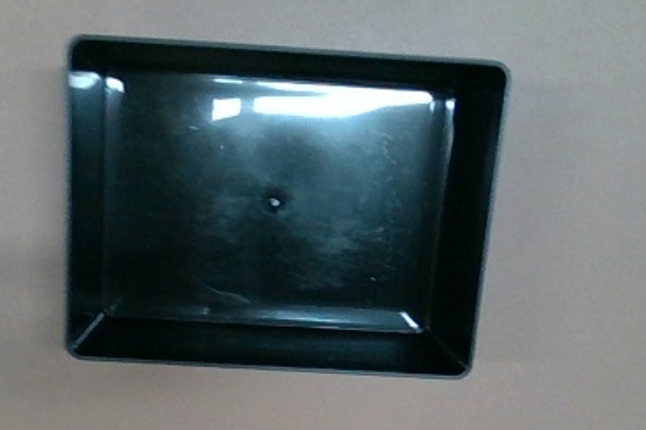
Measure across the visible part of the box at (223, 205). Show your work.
Physical size: about 33.5 cm
Endpoints: (68, 196), (488, 221)
Size in pixels = sqrt((488 - 68)^2 + (221 - 196)^2) = 421 px
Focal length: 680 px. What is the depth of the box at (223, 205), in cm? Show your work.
Distance from the camera = focal length * physical size / size in pixels = 680 * 33.5 / 421 = 54.1 cm
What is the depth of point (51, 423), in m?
0.66
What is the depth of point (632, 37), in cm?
57.3
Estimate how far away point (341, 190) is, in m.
0.61
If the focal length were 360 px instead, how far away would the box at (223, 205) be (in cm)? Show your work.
Distance from the camera = focal length * physical size / size in pixels = 360 * 33.5 / 421 = 28.6 cm
